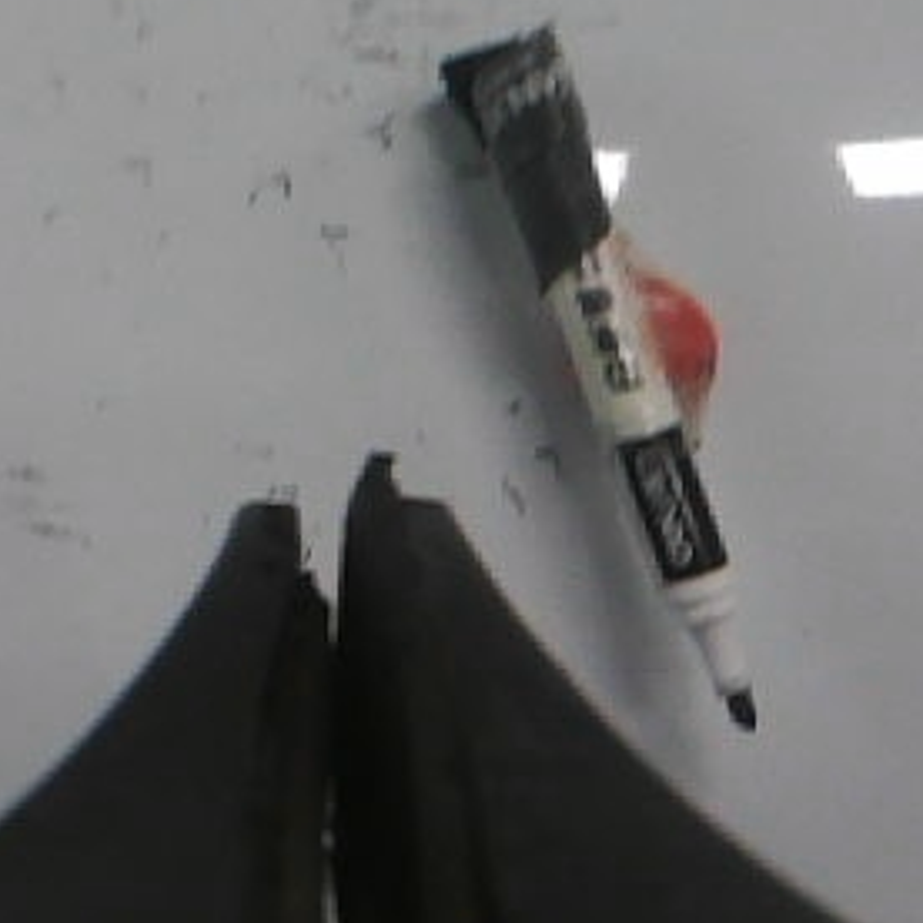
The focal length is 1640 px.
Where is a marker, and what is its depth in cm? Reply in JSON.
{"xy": [516, 95], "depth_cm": 29.9}
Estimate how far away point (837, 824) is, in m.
0.32
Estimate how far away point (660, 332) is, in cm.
30.9
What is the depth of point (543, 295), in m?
0.31
